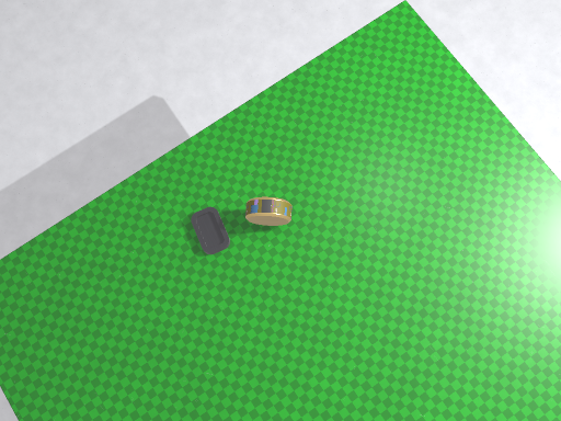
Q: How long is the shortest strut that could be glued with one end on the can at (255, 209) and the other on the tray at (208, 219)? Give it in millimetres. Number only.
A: 46
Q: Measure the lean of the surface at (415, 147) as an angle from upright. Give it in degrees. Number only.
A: 90
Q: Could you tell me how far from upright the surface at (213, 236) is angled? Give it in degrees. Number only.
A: 90
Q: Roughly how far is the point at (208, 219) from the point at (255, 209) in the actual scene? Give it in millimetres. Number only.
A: 118
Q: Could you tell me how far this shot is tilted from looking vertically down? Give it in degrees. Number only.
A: 15
